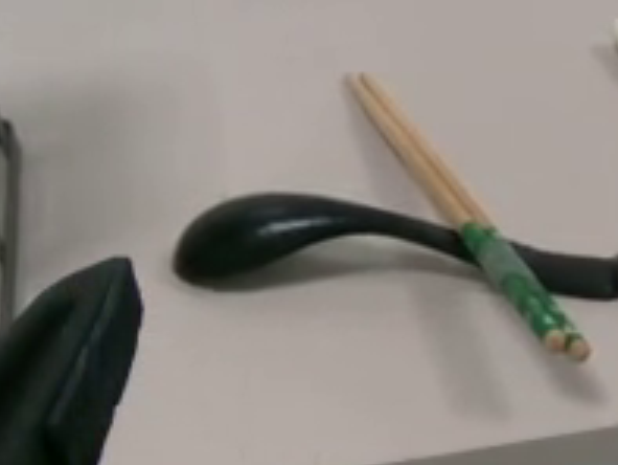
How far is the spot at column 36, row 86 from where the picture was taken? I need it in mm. Approximately 519 millimetres.
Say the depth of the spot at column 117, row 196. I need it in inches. Approximately 17.0 inches.
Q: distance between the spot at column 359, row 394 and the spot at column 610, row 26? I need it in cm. Approximately 28.1 centimetres.
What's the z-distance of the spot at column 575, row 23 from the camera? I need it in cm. Approximately 52.0 centimetres.
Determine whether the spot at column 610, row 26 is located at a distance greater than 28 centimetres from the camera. Yep.
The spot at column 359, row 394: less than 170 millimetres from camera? Nope.
